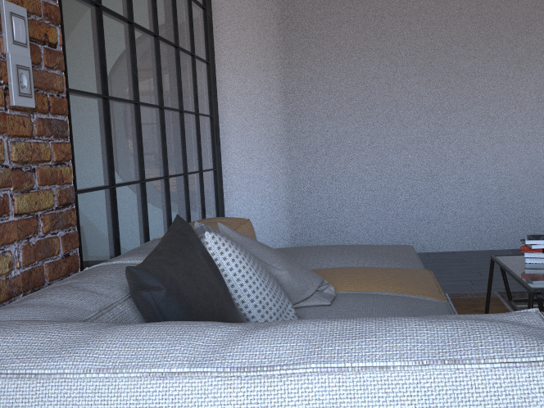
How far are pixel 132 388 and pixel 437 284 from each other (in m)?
2.06

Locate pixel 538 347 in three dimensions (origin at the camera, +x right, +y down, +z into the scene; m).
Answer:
(0.36, 0.19, 0.97)

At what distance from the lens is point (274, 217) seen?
6.22m

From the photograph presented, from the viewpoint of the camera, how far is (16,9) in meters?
1.83

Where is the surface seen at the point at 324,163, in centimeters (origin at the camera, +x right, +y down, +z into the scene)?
(45, -34, 613)

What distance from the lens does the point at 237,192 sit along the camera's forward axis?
6242mm

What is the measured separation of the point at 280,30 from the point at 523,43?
197cm

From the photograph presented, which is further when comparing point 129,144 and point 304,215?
point 304,215

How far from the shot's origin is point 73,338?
1.11 m

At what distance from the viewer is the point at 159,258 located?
5.43 feet

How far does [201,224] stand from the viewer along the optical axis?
7.53 feet

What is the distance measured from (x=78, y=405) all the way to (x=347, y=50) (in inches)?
210

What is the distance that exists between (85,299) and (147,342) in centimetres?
47

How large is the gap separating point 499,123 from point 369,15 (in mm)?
1382

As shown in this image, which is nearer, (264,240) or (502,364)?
(502,364)

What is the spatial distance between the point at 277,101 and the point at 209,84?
109 centimetres

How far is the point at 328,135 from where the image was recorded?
611 centimetres

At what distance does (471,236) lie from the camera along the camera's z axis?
19.8 feet

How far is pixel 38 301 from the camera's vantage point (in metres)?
1.47

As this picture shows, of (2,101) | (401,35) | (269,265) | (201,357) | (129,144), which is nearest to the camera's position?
(201,357)

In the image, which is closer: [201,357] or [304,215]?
[201,357]

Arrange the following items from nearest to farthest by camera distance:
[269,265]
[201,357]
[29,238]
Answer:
[201,357]
[29,238]
[269,265]

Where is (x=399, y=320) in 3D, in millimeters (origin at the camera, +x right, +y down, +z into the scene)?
(191, 175, 1087)
